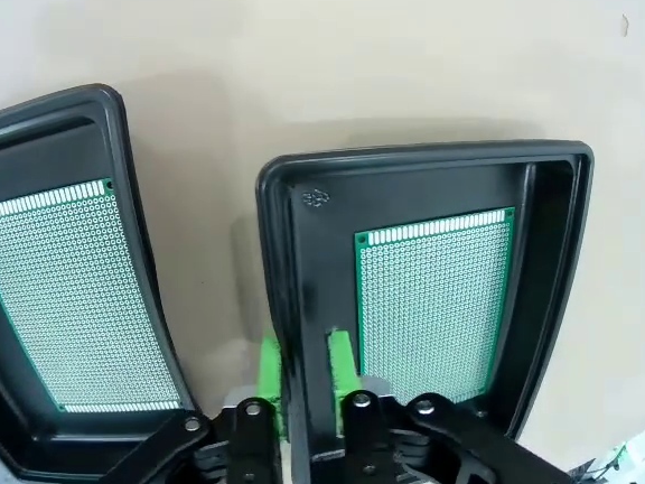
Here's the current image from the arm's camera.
[request] Length of the straight line joining point x=393, y=264 and the green board seen at x=73, y=290? Measure in cm. Tell me briefly.
[reply] 13.9 centimetres or so.
[request] Length of the straight line joining point x=391, y=234 and point x=548, y=74? Measure in cm. Tell me briefly.
[reply] 10.5 centimetres or so.
[request] Length of the straight line joining point x=1, y=147 and point x=625, y=297? Measure in cm. Tell me briefly.
[reply] 36.4 centimetres or so.
[request] Length of the straight line joining point x=383, y=325 and point x=99, y=239? Measure in cm. Tell me briefly.
[reply] 13.0 centimetres or so.
[request] What's the range from the camera to the green board seen at x=73, y=290? Measure in cm. Tell me briefly.
[reply] Roughly 15.1 centimetres.
[request] Check whether the distance from the camera to point x=1, y=147 exceeds 7 centimetres. True or false?
[reply] true
